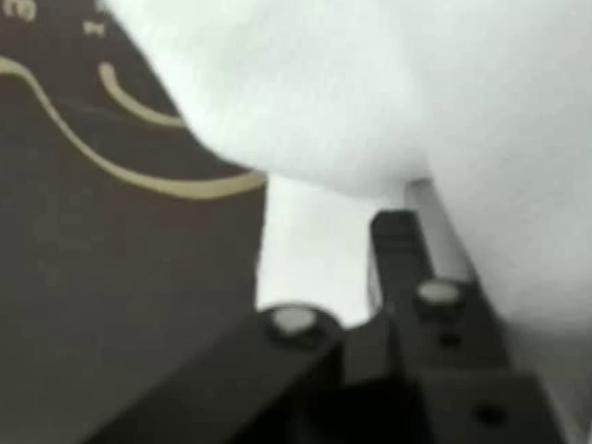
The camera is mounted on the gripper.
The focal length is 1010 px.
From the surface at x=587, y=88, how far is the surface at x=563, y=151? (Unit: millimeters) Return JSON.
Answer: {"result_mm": 10}
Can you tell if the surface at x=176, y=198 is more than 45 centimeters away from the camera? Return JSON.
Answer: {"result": false}
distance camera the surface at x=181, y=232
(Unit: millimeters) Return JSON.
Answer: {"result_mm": 197}
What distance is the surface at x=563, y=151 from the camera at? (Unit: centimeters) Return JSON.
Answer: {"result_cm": 14.3}
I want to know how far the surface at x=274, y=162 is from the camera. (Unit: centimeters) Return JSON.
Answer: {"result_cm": 16.5}
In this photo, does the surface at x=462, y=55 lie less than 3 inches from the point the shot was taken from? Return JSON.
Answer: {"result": false}
